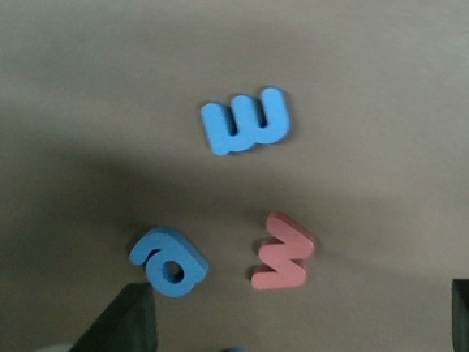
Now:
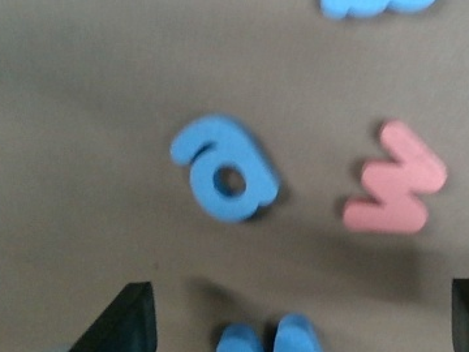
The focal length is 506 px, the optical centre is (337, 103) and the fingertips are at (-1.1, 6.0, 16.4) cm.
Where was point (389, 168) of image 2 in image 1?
[276, 245]
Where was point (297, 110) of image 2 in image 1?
[209, 217]
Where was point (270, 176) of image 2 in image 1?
[199, 263]
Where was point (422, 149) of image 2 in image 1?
[296, 230]
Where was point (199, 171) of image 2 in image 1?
[151, 268]
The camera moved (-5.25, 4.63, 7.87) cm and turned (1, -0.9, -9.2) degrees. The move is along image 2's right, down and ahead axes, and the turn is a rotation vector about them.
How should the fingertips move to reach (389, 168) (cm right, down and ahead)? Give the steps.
Match in image 1: (276, 245)
Lens distortion: small
Without the rotation = (276, 245) rotated by (-1, 0.9, 9.2) degrees = (261, 243)
Shift in x = 261 − 389 = -128 px
Pixels from centre = 261 − 337 = -76 px
Depth = (focal length × move right − pixels from centre × move ahead) ÷ shift = (506 × (-5.25) − (-76) × 7.87) ÷ (-128) = (-2656.5 − (-598.12)) ÷ (-128) = -2058.38 ÷ (-128) = 16.1 cm
Right of the camera = (x − centre x) × depth ÷ focal length = (389 − 337) × 16.1 ÷ 506 = 1.7 cm
Down from the camera = (y − centre y) × depth ÷ focal length = (168 − 103) × 16.1 ÷ 506 = 2.1 cm
From the fingertips = (right, down, depth) − fingertips = (1.7, 2.1, 16.1) − (-1.1, 6.0, 16.4) = (2.8, -3.9, -0.3) cm
Between the fingers? no
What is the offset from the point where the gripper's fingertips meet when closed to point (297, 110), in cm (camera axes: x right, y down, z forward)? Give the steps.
Match in image 1: (209, 217)
Lens distortion: small
Without the rotation = (209, 217) rotated by (-1, 0.9, 9.2) degrees = (200, 204)
Shift in x = 200 − 297 = -97 px
Pixels from centre = 200 − 337 = -137 px
Depth = (focal length × move right − pixels from centre × move ahead) ÷ shift = (506 × (-5.25) − (-137) × 7.87) ÷ (-97) = (-2656.5 − (-1078.19)) ÷ (-97) = -1578.31 ÷ (-97) = 16.3 cm
Right of the camera = (x − centre x) × depth ÷ focal length = (297 − 337) × 16.3 ÷ 506 = -1.3 cm
Down from the camera = (y − centre y) × depth ÷ focal length = (110 − 103) × 16.3 ÷ 506 = 0.2 cm
From the fingertips = (right, down, depth) − fingertips = (-1.3, 0.2, 16.3) − (-1.1, 6.0, 16.4) = (-0.2, -5.8, -0.1) cm
Between the fingers? no
